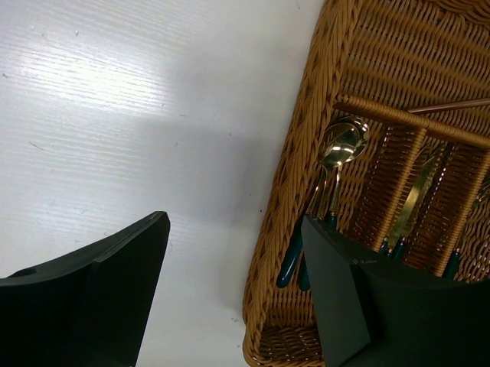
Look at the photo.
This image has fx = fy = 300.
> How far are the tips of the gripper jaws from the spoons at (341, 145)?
I estimate 6.9 inches.
